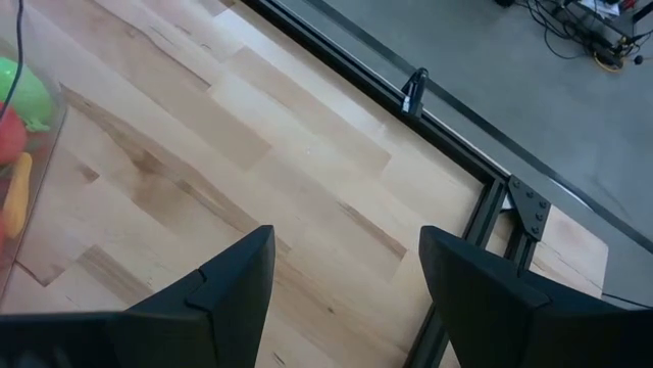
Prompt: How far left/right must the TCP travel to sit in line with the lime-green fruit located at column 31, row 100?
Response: The lateral move that lines the hand up with the lime-green fruit located at column 31, row 100 is 28.1 centimeters left.

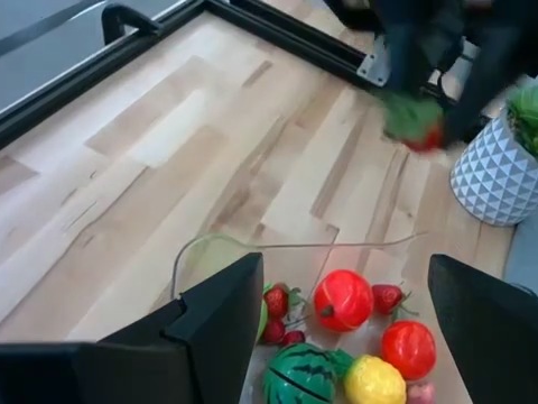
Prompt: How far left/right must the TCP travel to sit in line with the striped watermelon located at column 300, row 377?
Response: The lateral move that lines the hand up with the striped watermelon located at column 300, row 377 is 2.1 centimeters left.

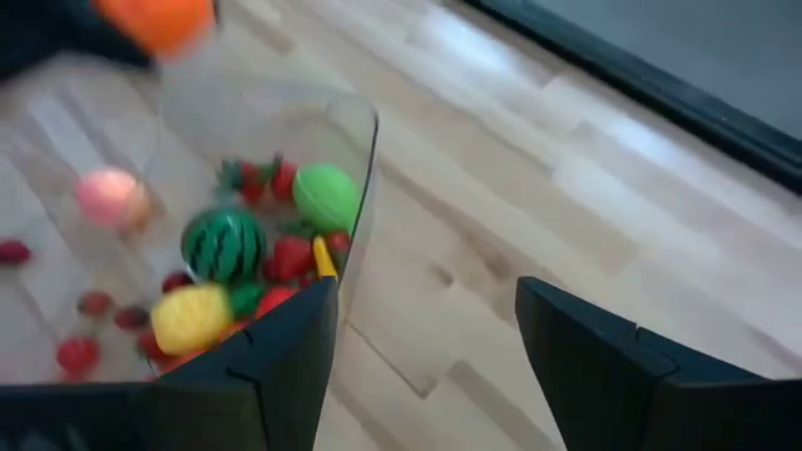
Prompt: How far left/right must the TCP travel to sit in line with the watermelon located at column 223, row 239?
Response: The lateral move that lines the hand up with the watermelon located at column 223, row 239 is 14.2 centimeters left.

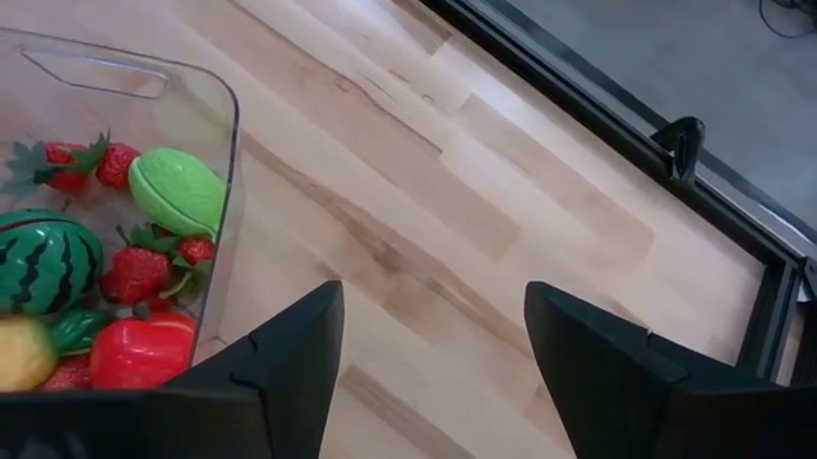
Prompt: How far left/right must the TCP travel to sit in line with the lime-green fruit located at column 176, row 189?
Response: The lateral move that lines the hand up with the lime-green fruit located at column 176, row 189 is 16.0 centimeters left.

